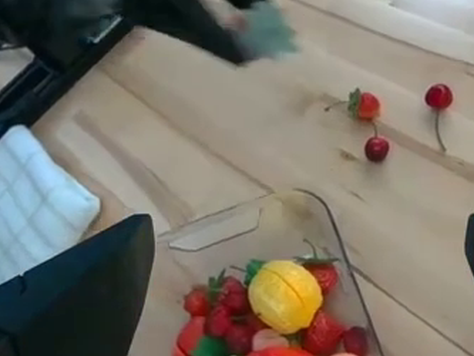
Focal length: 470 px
Where does the round red toy fruit near [377, 144] sit, left or right, with respect to the gripper? Use a full sentence. The side of the gripper that the round red toy fruit near [377, 144] is on is the right.
to point at the small strawberry near [198, 308] how must the gripper move in left right and up down
Use cm. Use a full sentence. To face the small strawberry near [198, 308] head-on, the hand should translate 7.7 cm left and 19.5 cm down.
what's the forward distance to the round red toy fruit near [377, 144] from the fingertips along the gripper's axis
Use cm. Use a full sentence. Depth-wise, along the approach, the round red toy fruit near [377, 144] lies in front of the fingers by 29.8 cm.
